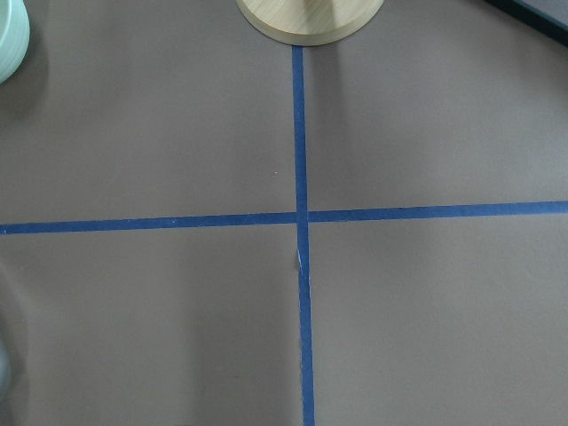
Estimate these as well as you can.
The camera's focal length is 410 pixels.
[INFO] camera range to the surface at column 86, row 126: 396 mm
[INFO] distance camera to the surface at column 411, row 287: 354 mm
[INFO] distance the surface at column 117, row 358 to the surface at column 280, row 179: 222 mm
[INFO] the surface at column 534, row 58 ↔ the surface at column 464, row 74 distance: 62 mm
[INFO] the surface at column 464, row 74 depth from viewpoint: 364 mm
